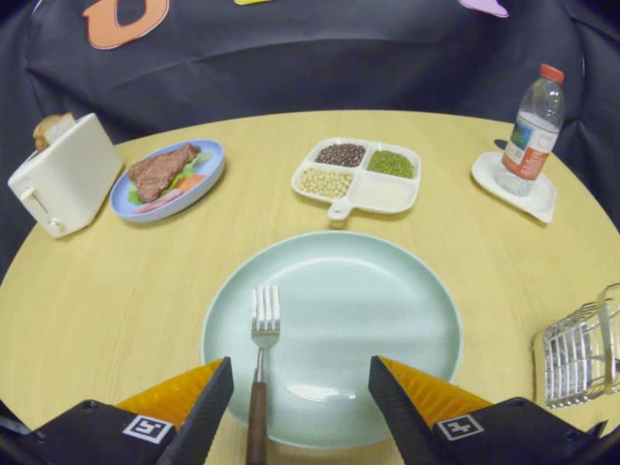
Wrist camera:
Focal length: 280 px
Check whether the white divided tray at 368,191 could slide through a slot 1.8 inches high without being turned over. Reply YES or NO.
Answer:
YES
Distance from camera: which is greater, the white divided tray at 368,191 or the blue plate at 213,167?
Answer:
blue plate
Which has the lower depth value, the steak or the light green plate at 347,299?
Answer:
light green plate
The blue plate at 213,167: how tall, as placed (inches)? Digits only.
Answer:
1.3
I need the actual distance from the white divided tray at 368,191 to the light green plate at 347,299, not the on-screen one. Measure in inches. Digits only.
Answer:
6.4
